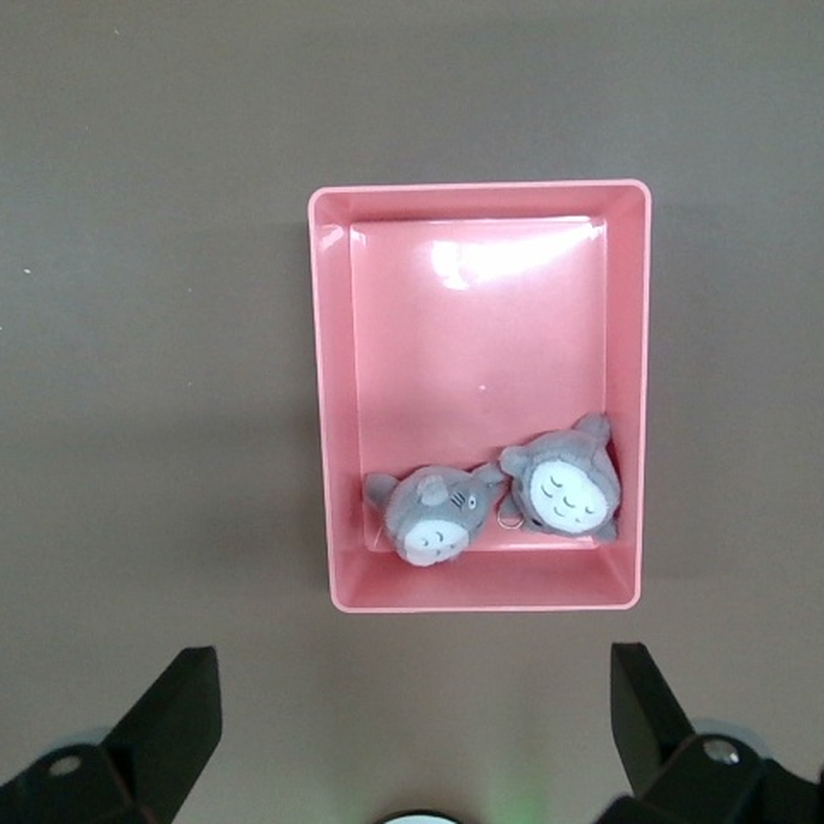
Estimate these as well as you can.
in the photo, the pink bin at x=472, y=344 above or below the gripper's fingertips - Above
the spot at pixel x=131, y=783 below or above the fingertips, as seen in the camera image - Below
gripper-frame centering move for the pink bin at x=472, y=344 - Right by 2.7 centimeters / up by 7.2 centimeters
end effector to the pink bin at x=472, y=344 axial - 42.7 centimeters
